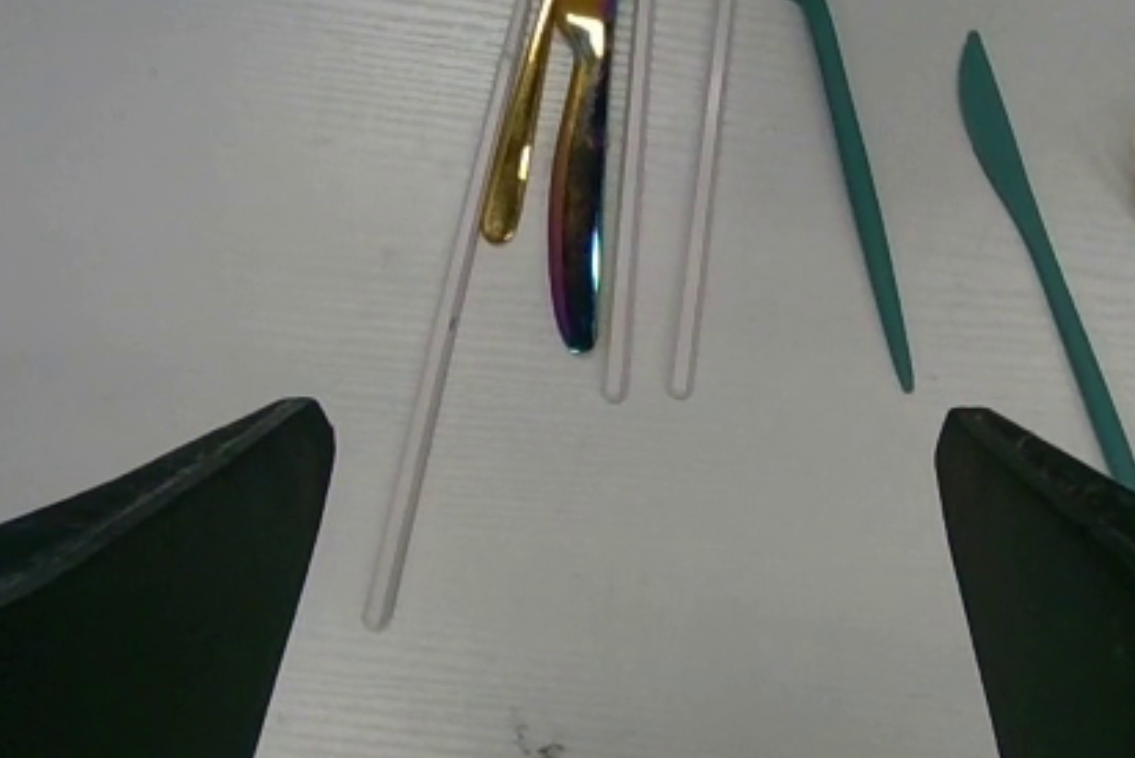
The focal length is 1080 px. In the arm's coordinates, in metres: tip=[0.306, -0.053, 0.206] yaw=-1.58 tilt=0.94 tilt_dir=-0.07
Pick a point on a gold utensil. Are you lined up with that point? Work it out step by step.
Gold utensil: pixel (535, 95)
Going straight down, the gripper lands at: (605, 393)
Gap right in the image ≈ -0.022 m
Gap up in the image ≈ 0.093 m
Image right, in the arm's axes = (cos(yaw), sin(yaw)) = (cos(-1.58), sin(-1.58)) = (-0.009, -1.000)
Image up, in the arm's axes = (-sin(yaw), cos(yaw)) = (1.000, -0.009)
Move = gap right * image right + gap up * image up = -0.022 * (-0.009, -1.000) + 0.093 * (1.000, -0.009) = (0.093, 0.021) m
Target = tip + move = (0.306, -0.053) + (0.093, 0.021) = (0.399, -0.032) m
Distance to move = sqrt(0.093^2 + 0.021^2) = 0.095 m
Lined up (within 0.02 m)? 0.095 >= 0.02, so no
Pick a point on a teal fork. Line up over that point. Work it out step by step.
Teal fork: pixel (830, 95)
Going straight down, the gripper lands at: (605, 393)
Gap right in the image ≈ 0.070 m
Gap up in the image ≈ 0.094 m
Image right, in the arm's axes = (cos(yaw), sin(yaw)) = (cos(-1.58), sin(-1.58)) = (-0.009, -1.000)
Image up, in the arm's axes = (-sin(yaw), cos(yaw)) = (1.000, -0.009)
Move = gap right * image right + gap up * image up = 0.070 * (-0.009, -1.000) + 0.094 * (1.000, -0.009) = (0.093, -0.071) m
Target = tip + move = (0.306, -0.053) + (0.093, -0.071) = (0.399, -0.124) m
Distance to move = sqrt(0.093^2 + (-0.071)^2) = 0.117 m
Lined up before moving (within 0.02 m)? 0.117 >= 0.02, so no
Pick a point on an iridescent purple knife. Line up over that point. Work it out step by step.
Iridescent purple knife: pixel (590, 39)
Going straight down, the gripper lands at: (605, 393)
Gap right in the image ≈ -0.005 m
Gap up in the image ≈ 0.109 m
Image right, in the arm's axes = (cos(yaw), sin(yaw)) = (cos(-1.58), sin(-1.58)) = (-0.009, -1.000)
Image up, in the arm's axes = (-sin(yaw), cos(yaw)) = (1.000, -0.009)
Move = gap right * image right + gap up * image up = -0.005 * (-0.009, -1.000) + 0.109 * (1.000, -0.009) = (0.109, 0.004) m
Target = tip + move = (0.306, -0.053) + (0.109, 0.004) = (0.415, -0.049) m
Distance to move = sqrt(0.109^2 + 0.004^2) = 0.109 m
Lined up before moving (within 0.02 m)? 0.109 >= 0.02, so no
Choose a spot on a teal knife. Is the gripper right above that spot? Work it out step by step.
Teal knife: pixel (1039, 263)
Going straight down, the gripper lands at: (605, 393)
Gap right in the image ≈ 0.139 m
Gap up in the image ≈ 0.041 m
Image right, in the arm's axes = (cos(yaw), sin(yaw)) = (cos(-1.58), sin(-1.58)) = (-0.009, -1.000)
Image up, in the arm's axes = (-sin(yaw), cos(yaw)) = (1.000, -0.009)
Move = gap right * image right + gap up * image up = 0.139 * (-0.009, -1.000) + 0.041 * (1.000, -0.009) = (0.040, -0.139) m
Target = tip + move = (0.306, -0.053) + (0.040, -0.139) = (0.346, -0.192) m
Distance to move = sqrt(0.040^2 + (-0.139)^2) = 0.145 m
Lined up (within 0.02 m)? 0.145 >= 0.02, so no
